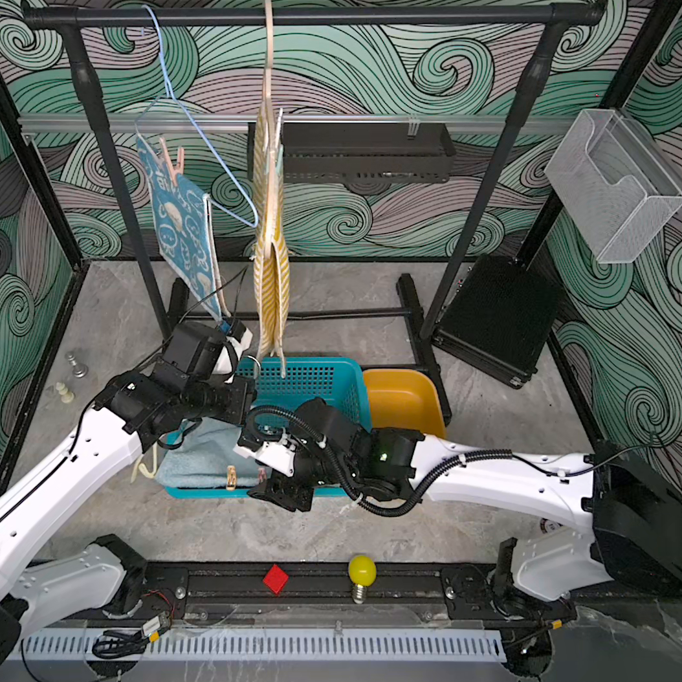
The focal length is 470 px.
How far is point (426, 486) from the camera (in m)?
0.53
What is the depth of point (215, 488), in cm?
77.0
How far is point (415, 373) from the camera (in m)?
0.94
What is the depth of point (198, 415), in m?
0.62
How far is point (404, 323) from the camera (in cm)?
111.0
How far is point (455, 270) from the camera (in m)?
0.86
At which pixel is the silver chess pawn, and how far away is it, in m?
(80, 371), 1.004 m
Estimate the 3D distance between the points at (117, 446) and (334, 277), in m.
0.81
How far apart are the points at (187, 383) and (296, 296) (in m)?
0.63
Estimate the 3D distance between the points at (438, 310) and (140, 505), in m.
0.68
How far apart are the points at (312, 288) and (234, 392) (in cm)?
55.4
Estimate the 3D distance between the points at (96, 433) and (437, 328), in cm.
74.9
